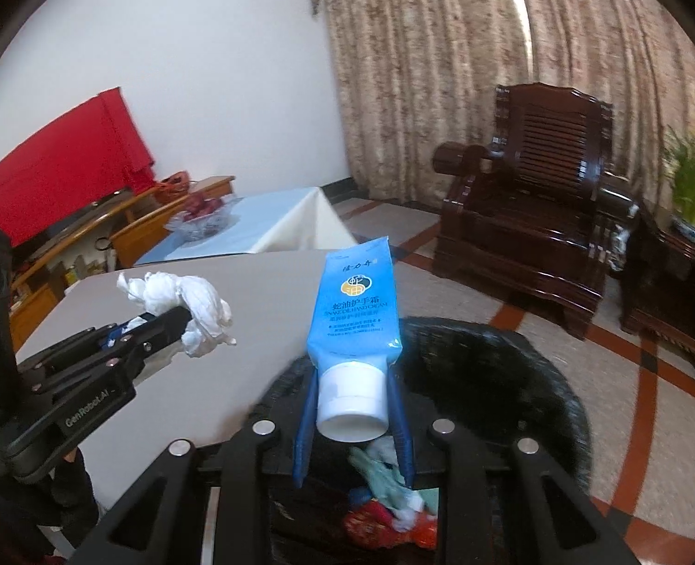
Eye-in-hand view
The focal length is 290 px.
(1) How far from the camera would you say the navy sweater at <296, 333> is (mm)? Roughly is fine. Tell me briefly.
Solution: I can't spot any navy sweater.
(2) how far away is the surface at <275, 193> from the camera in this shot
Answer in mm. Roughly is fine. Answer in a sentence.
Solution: The picture puts the surface at <275, 193> at a depth of 1153 mm.
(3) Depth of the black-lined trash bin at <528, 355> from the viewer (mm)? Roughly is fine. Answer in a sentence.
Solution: The distance between the lens and the black-lined trash bin at <528, 355> is 256 mm.
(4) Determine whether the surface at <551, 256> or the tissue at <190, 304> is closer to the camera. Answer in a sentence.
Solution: Looking at the surface at <551, 256> and the tissue at <190, 304>, what sits nearer the lens is the tissue at <190, 304>.
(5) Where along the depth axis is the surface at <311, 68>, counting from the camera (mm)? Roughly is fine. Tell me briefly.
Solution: The depth of the surface at <311, 68> is 2004 mm.
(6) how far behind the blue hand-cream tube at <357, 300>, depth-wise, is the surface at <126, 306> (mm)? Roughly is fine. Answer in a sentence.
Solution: The depth offset of the surface at <126, 306> relative to the blue hand-cream tube at <357, 300> is 427 mm.
